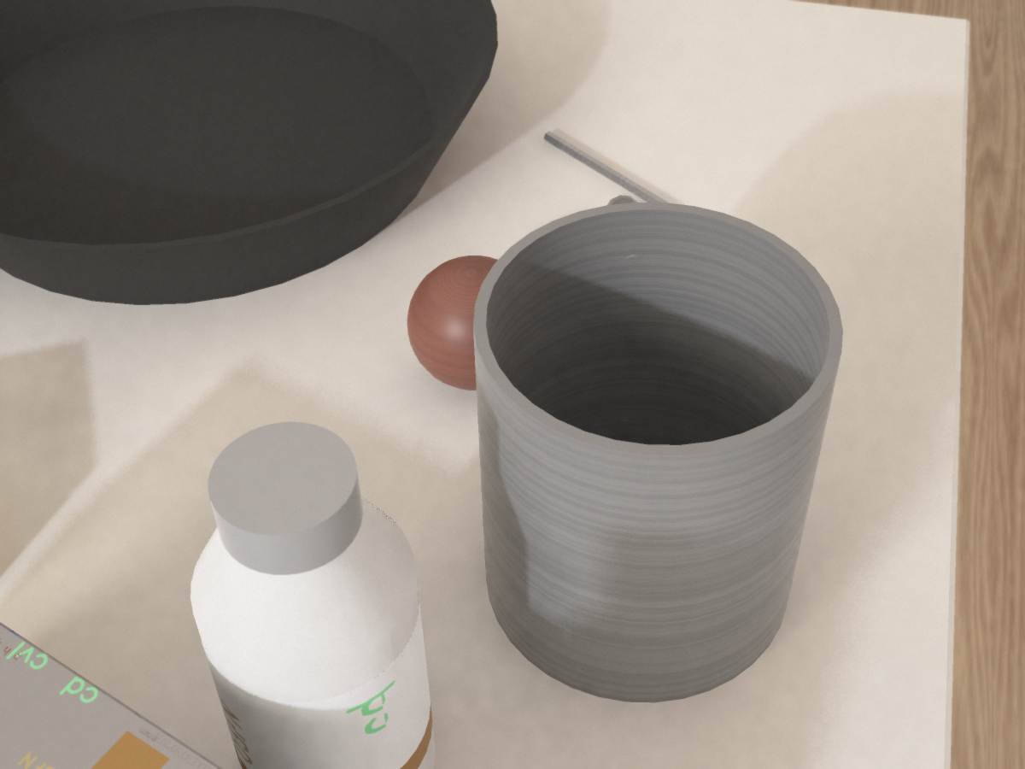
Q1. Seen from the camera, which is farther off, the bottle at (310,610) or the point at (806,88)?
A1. Comparing how far the bottle at (310,610) and the point at (806,88) are from the camera, the farther is the point at (806,88).

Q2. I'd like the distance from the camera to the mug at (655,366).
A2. The mug at (655,366) sits 16 inches from the camera.

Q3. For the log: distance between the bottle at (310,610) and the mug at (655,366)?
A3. The distance from the bottle at (310,610) to the mug at (655,366) is 6 inches.

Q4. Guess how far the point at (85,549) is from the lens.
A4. The distance between the lens and the point at (85,549) is 16 inches.

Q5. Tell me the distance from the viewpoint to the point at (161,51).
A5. Along the camera's viewing axis, the point at (161,51) is 23 inches out.

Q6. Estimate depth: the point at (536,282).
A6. The depth of the point at (536,282) is 14 inches.

